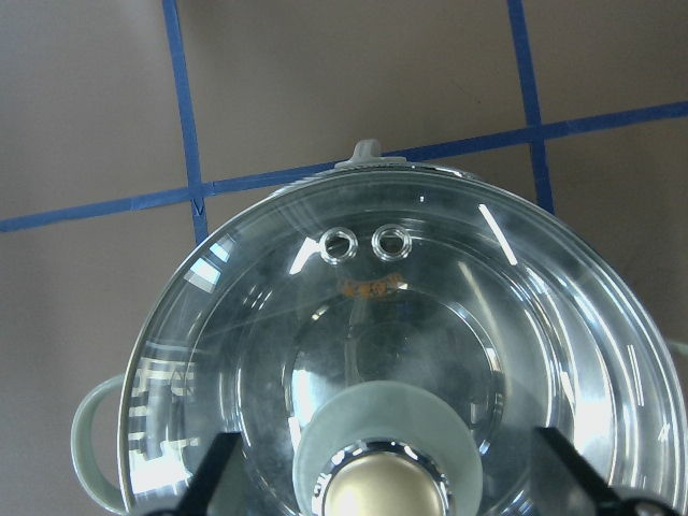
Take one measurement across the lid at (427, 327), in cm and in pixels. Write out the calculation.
True span: about 21.2 cm
Endpoints: (142, 329), (655, 327)
Apparent span = sqrt((655 - 142)^2 + (329 - 327)^2) = 513 px
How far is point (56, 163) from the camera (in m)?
0.374
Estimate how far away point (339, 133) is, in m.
0.350
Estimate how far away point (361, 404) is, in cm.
17.8
